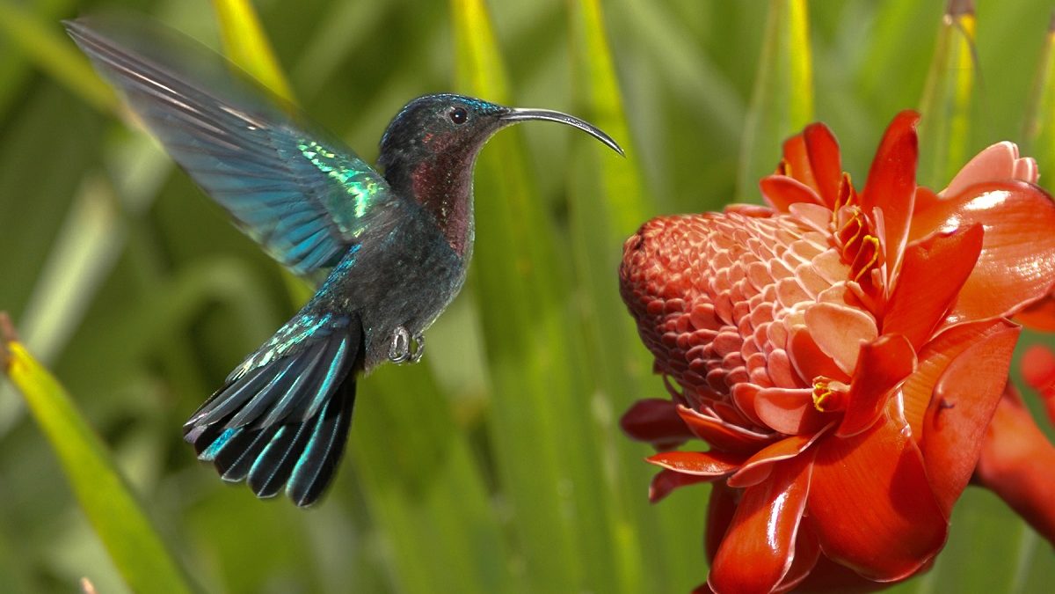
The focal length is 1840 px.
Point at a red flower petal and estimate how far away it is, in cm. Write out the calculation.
Position in the image: (964, 414)
Endpoints: (934, 494), (1008, 325)
Size in the image = sqrt((1008 - 934)^2 + (494 - 325)^2) = 184 px
Physical size: about 3.7 cm
Depth = focal length * physical size / size in the image = 1840 * 3.7 / 184 = 37.0 cm
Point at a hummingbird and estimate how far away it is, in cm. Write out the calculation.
Position in the image: (308, 232)
Endpoints: (211, 51), (329, 482)
Size in the image = sqrt((329 - 211)^2 + (482 - 51)^2) = 447 px
Physical size: about 9.7 cm
Depth = focal length * physical size / size in the image = 1840 * 9.7 / 447 = 39.9 cm
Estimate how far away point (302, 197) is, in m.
0.43
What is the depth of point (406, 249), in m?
0.40
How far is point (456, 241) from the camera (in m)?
0.39
